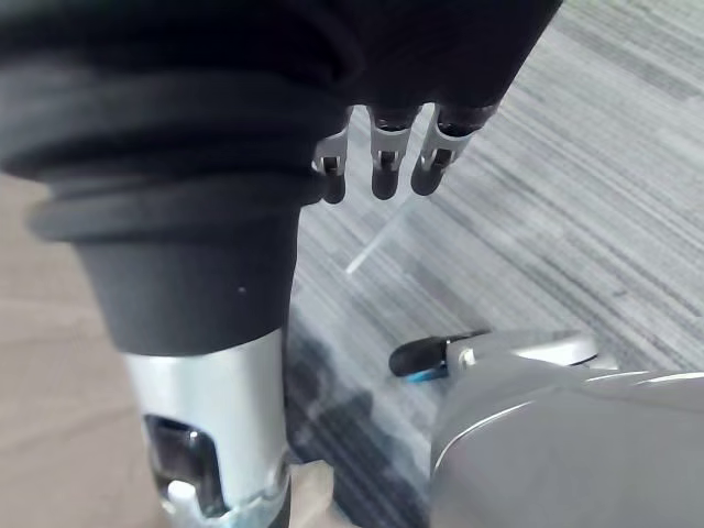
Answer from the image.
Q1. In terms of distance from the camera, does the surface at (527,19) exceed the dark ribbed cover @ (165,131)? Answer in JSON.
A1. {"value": true}

